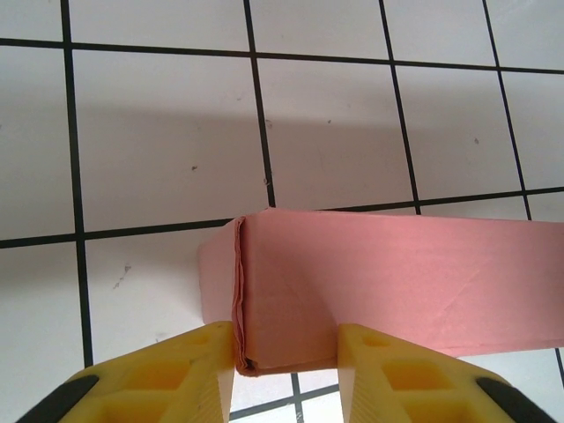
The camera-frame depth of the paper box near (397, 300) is 99 mm.
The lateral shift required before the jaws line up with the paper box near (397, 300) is 32 mm to the right.
